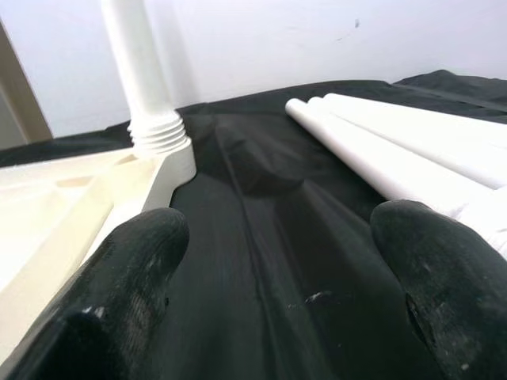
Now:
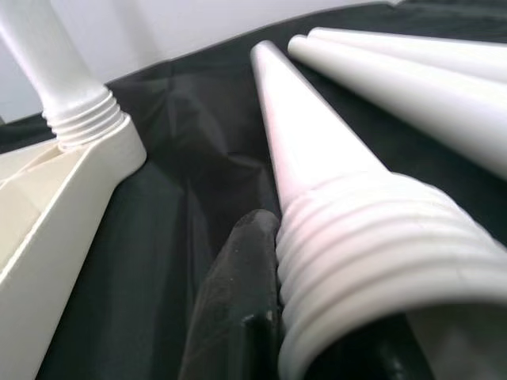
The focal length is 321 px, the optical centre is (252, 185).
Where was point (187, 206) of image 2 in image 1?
[242, 204]
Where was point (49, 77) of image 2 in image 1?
[145, 102]
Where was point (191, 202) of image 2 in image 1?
[245, 202]
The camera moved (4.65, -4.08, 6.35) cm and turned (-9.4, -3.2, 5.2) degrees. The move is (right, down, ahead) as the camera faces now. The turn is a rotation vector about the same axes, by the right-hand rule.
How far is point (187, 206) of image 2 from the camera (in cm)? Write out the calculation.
Match in image 1: (242, 204)
Lens distortion: small
With the camera's turn undone = (242, 204) rotated by (9.4, 3.2, -5.2) degrees = (259, 151)
Shift in x = 259 - 187 = 72 px
Pixels from centre = 259 - 252 = 7 px
Depth = (focal length · move right - pixels from centre · move ahead) / shift = (321 · 4.65 - 7 · 6.35) / 72 = (1492.65 - 44.45) / 72 = 1448.2 / 72 = 20.1 cm
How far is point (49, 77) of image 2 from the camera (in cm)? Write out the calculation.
Match in image 1: (145, 102)
Lens distortion: small
With the camera's turn undone = (145, 102) rotated by (9.4, 3.2, -5.2) degrees = (150, 55)
Shift in x = 150 - 49 = 101 px
Pixels from centre = 150 - 252 = -102 px
Depth = (focal length · move right - pixels from centre · move ahead) / shift = (321 · 4.65 - (-102) · 6.35) / 101 = (1492.65 - (-647.7)) / 101 = 2140.35 / 101 = 21.2 cm
